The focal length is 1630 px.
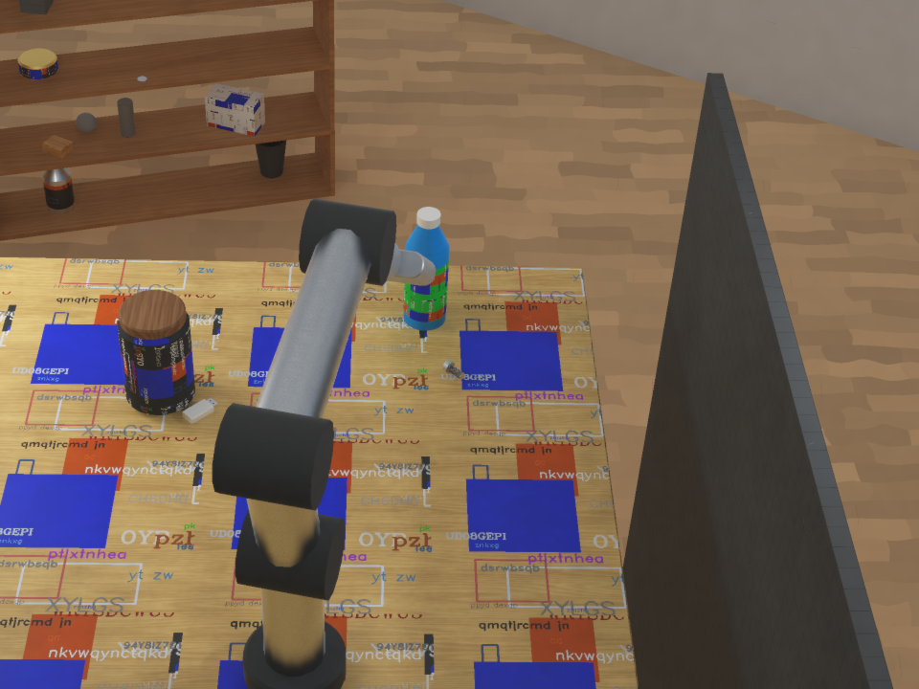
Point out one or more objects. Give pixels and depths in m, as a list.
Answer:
- jar [156, 352]: 1.943 m

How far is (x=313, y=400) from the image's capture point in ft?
4.924

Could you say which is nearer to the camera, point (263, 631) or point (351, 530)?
point (263, 631)

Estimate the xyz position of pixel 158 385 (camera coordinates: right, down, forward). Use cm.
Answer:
(-36.6, 4.9, 197.8)

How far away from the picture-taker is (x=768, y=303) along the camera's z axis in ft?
5.720

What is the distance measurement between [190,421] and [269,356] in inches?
6.10

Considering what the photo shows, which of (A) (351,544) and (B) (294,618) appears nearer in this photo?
(B) (294,618)

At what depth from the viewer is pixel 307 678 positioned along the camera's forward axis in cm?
168.9

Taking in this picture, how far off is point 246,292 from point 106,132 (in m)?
1.723

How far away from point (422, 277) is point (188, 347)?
308 mm

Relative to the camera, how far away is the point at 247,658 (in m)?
1.705

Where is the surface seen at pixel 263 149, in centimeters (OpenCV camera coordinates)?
(-47.1, -46.9, 392.1)

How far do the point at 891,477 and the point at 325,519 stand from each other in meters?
2.014

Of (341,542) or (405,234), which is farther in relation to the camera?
(405,234)

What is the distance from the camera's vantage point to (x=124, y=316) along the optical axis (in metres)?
1.943

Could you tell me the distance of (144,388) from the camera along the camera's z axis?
1.983 m

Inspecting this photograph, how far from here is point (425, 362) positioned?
2.116 meters

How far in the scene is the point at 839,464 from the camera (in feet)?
10.996
